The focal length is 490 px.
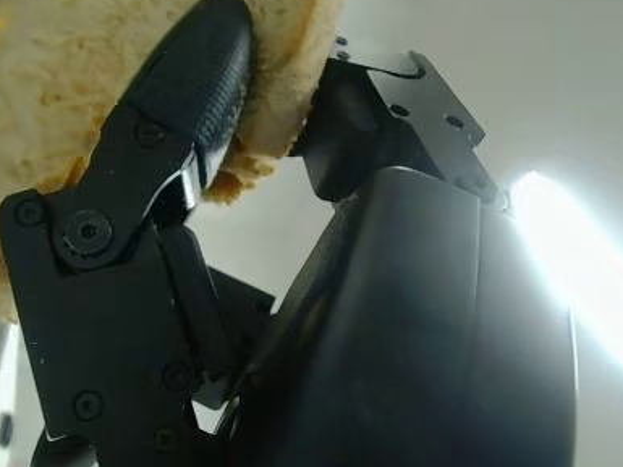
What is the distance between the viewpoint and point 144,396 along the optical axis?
70mm

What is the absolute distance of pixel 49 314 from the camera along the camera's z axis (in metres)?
0.07

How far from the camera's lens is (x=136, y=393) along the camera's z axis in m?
0.07

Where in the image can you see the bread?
(83, 42)

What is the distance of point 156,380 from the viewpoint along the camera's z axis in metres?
0.07
